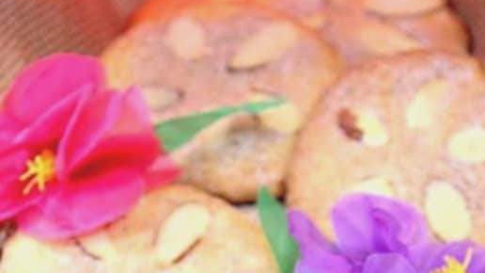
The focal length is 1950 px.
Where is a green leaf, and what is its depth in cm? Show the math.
Location: (202, 120)
Opposite edges: (158, 136), (279, 97)
Size in pixels = √((279 - 158)² + (136 - 97)²) = 127 px
True size ≈ 3.6 cm
Distance = focal length × true size / size in pixels = 1950 × 3.6 / 127 = 55.3 cm
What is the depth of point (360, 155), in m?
0.54
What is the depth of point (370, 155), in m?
0.54
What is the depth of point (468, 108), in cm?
54.4
